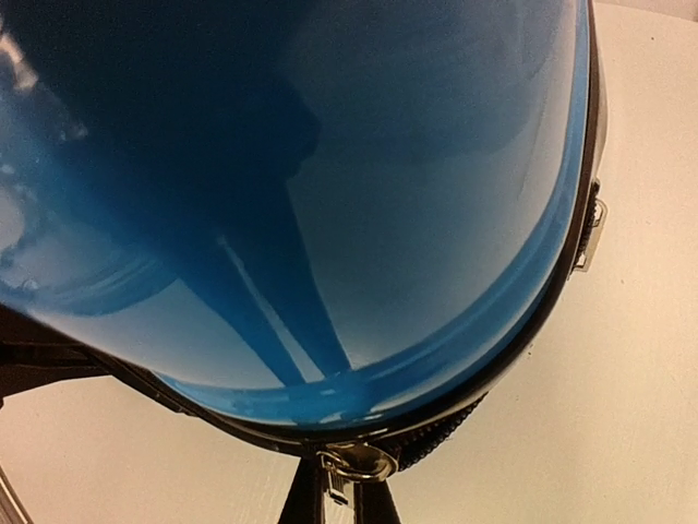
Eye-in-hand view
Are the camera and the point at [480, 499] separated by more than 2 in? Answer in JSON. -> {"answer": true}
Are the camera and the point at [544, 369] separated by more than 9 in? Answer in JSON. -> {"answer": false}
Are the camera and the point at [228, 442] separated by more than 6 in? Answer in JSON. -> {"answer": true}
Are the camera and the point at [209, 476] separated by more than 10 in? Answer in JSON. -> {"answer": false}
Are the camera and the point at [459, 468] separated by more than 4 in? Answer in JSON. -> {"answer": true}
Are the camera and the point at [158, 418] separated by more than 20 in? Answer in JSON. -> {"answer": false}
